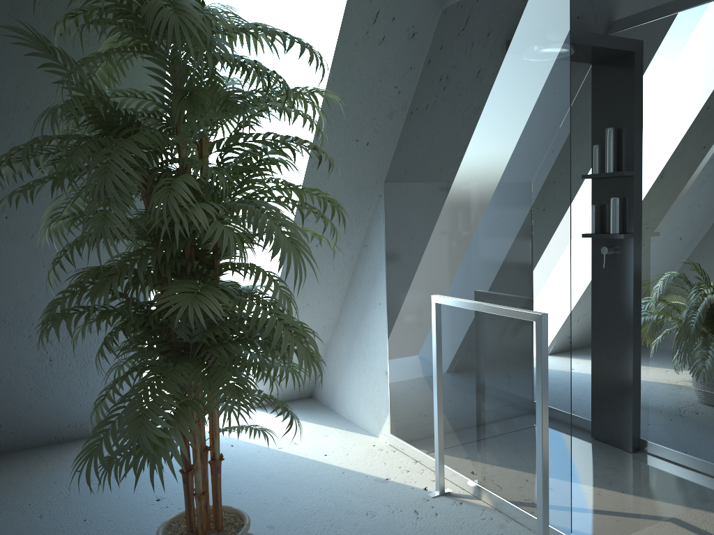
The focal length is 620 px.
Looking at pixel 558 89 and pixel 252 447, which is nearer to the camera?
pixel 558 89

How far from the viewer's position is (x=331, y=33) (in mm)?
2550

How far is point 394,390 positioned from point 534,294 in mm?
1160

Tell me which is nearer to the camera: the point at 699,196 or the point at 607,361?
the point at 699,196

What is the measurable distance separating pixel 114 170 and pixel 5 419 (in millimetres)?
2297

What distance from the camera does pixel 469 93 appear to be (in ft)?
8.13

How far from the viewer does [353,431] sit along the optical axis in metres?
3.45

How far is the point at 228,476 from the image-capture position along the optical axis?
290cm

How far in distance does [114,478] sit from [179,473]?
30 centimetres

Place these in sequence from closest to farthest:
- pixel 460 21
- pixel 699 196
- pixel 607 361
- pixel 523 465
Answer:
pixel 523 465 → pixel 460 21 → pixel 699 196 → pixel 607 361

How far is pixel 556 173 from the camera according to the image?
2.10 m

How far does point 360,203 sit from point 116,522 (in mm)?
1802

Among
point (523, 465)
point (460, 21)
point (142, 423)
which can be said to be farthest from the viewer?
point (460, 21)

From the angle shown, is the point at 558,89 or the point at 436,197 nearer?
the point at 558,89

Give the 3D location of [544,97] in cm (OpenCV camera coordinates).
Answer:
(65, -59, 213)

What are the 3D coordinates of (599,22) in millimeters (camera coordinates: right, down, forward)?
(1179, -1193, 3009)

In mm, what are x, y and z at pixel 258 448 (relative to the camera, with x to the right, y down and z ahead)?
(-519, 951, 3250)

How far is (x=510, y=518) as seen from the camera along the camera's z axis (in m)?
2.43

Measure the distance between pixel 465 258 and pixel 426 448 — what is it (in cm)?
98

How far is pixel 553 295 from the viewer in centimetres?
216

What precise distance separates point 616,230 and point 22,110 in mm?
2591

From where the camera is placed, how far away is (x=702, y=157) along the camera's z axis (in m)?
2.69

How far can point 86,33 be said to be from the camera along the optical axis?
2115 millimetres
